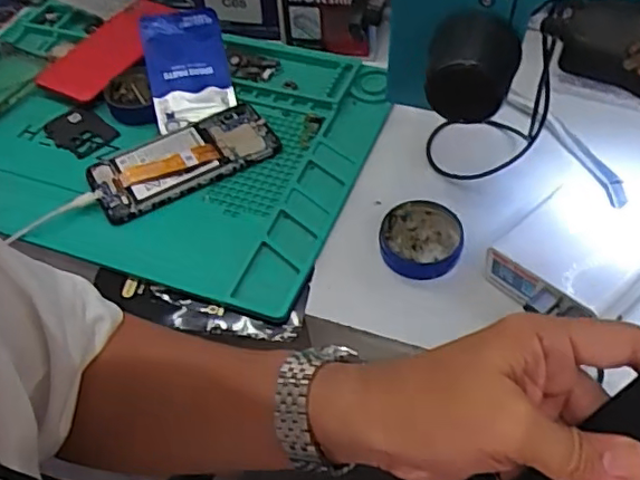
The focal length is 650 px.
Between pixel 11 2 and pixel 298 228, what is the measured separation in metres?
0.530

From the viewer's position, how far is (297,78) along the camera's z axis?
635 mm

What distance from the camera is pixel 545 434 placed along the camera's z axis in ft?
0.857

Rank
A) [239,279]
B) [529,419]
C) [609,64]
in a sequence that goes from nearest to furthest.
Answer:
[529,419] → [609,64] → [239,279]

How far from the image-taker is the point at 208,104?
0.611 metres

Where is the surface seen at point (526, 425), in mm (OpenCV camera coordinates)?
(82, 74, 258)

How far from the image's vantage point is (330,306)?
1.538ft

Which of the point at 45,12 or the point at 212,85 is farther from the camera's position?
the point at 45,12

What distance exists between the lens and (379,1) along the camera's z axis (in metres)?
0.425

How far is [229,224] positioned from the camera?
525mm

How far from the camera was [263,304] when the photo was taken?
471 millimetres

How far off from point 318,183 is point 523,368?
29.3 centimetres

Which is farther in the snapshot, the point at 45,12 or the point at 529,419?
the point at 45,12

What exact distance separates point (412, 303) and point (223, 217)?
0.172m

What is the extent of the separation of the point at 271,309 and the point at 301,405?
153 millimetres

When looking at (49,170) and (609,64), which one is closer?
(609,64)

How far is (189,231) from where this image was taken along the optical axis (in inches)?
20.65

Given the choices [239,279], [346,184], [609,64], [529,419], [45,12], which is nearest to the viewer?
[529,419]

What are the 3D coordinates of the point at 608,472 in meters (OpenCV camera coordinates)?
(0.118, 0.095, 0.265)

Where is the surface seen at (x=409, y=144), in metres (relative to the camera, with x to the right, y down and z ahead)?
(0.078, -0.083, 0.563)

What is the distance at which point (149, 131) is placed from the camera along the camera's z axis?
603mm

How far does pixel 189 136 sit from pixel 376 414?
1.205 feet

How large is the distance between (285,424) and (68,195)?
34.0cm
